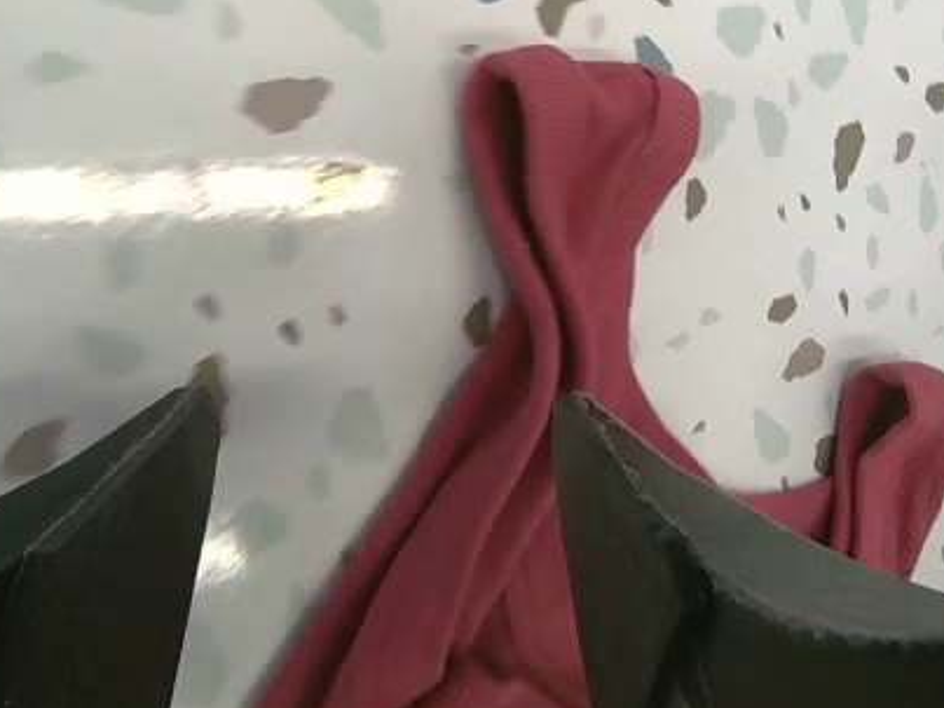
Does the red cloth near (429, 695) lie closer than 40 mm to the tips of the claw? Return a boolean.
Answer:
False
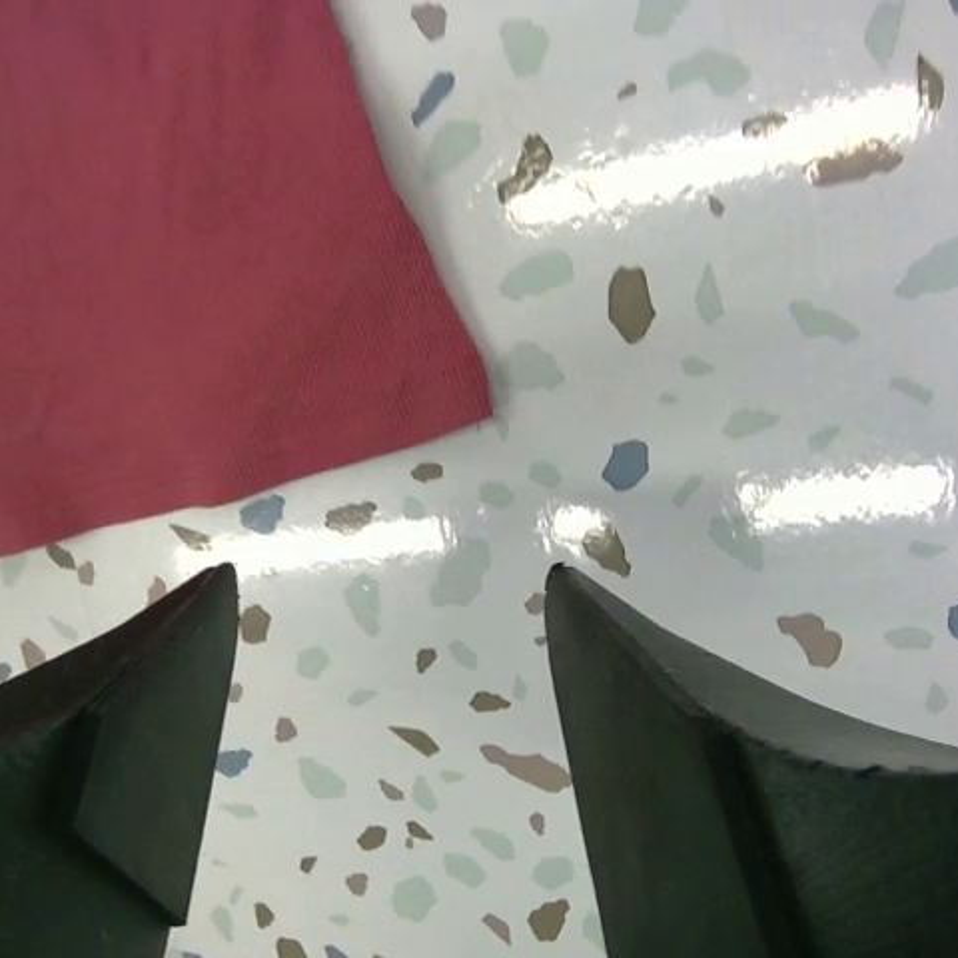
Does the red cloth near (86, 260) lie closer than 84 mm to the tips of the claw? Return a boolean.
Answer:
False
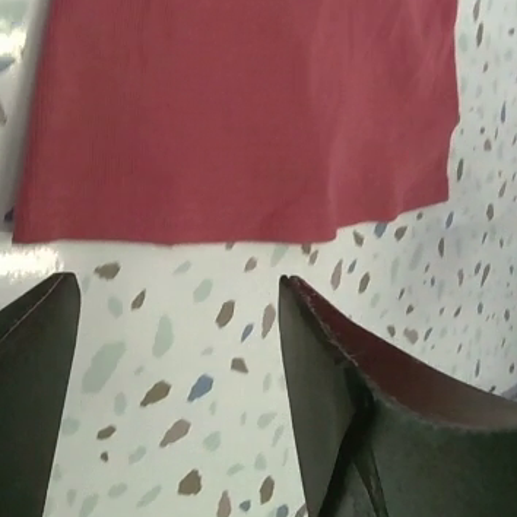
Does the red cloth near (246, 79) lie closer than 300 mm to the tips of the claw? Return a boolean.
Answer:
True
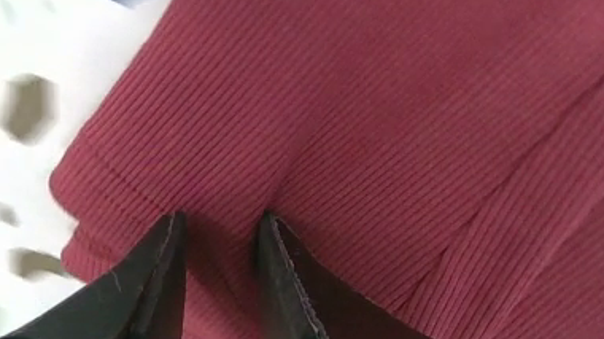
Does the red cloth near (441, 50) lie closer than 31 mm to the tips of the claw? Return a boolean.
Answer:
False
